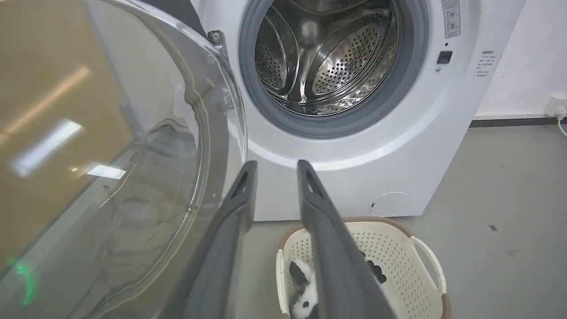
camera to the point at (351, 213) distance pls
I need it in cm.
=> 62 cm
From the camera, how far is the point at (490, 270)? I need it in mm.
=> 521 mm
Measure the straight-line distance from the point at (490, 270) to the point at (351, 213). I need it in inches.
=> 14 in
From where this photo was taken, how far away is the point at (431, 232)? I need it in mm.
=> 619 mm
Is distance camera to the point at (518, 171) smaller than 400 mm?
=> no
